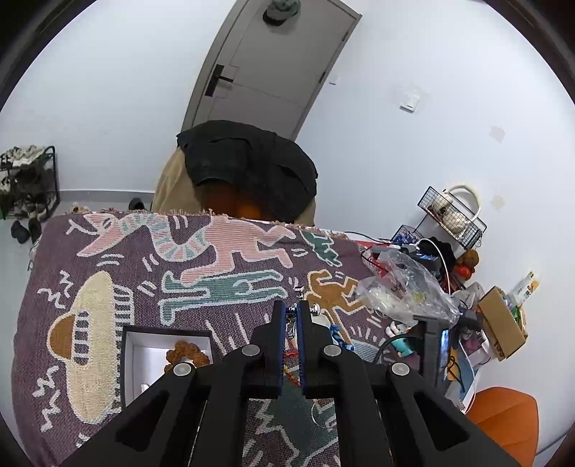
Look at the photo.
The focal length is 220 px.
What's the z-distance of point (427, 181) from the camera? Use inches. A rough figure will do. Leave out the unit.
=> 32
What's the z-distance of point (277, 115) from the camera? Use inches. A rough figure will do. Leave out the unit.
=> 57
What's the z-distance of point (103, 248) from the camera? Use inches. A rough figure will do. Leave out the unit.
=> 11
